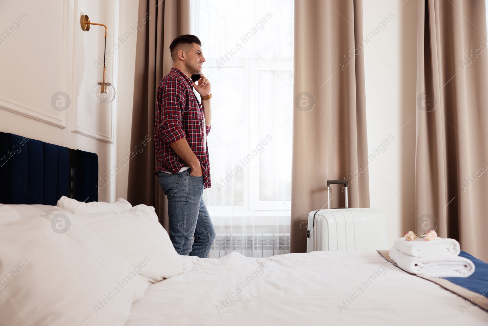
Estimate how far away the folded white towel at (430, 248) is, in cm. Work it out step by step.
Edge pixels: (394, 246), (459, 245)
Real size ≈ 26.3 cm
Size in pixels = √((459 − 394)² + (246 − 245)²) = 65 px
Focal length ≈ 300 px
Distance = focal length × real size ÷ size in pixels = 300 × 26.3 ÷ 65 = 121.4 cm
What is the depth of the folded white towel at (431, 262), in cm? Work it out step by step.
Edge pixels: (389, 257), (474, 269)
Real size ≈ 32.7 cm
Size in pixels = √((474 − 389)² + (269 − 257)²) = 86 px
Distance = focal length × real size ÷ size in pixels = 300 × 32.7 ÷ 86 = 114.1 cm
